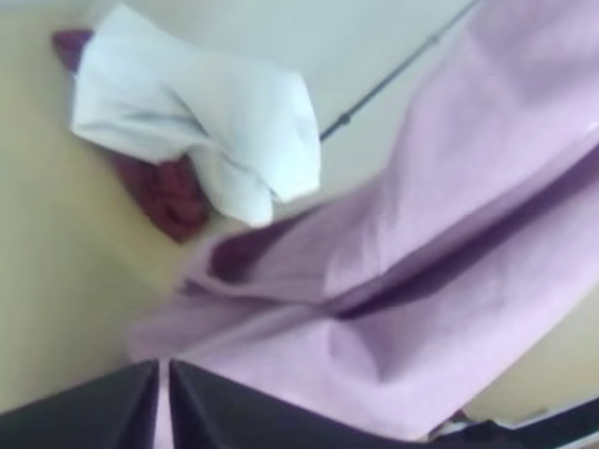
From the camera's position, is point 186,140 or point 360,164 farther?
point 360,164

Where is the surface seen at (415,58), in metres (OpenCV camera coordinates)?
(0.311, -0.412, 1.193)

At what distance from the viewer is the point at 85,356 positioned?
304mm

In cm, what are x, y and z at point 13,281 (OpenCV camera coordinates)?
(-18.9, 3.8, 29.1)

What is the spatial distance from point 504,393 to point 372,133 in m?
1.314

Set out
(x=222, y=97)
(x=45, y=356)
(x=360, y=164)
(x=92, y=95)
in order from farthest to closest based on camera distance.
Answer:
1. (x=360, y=164)
2. (x=222, y=97)
3. (x=92, y=95)
4. (x=45, y=356)

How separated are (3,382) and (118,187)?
0.230 m

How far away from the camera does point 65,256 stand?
34.0 cm

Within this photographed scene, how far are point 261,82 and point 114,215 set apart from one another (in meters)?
0.231

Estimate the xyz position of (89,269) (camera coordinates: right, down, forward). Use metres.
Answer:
(-0.158, 0.035, 0.352)

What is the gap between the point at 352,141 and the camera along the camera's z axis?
1.318 m

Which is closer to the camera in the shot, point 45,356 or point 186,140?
point 45,356

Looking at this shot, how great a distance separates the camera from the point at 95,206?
15.60 inches

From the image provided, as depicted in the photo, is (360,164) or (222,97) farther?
(360,164)

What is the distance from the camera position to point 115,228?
40.1 cm

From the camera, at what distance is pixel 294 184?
0.530m

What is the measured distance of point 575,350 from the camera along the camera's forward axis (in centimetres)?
179.8

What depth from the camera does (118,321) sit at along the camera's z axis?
34.5cm

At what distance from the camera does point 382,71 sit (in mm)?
1229

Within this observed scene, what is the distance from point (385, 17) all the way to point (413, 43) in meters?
0.098

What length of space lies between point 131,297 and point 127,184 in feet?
0.405

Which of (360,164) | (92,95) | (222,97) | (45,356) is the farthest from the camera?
(360,164)

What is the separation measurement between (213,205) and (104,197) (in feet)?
0.408
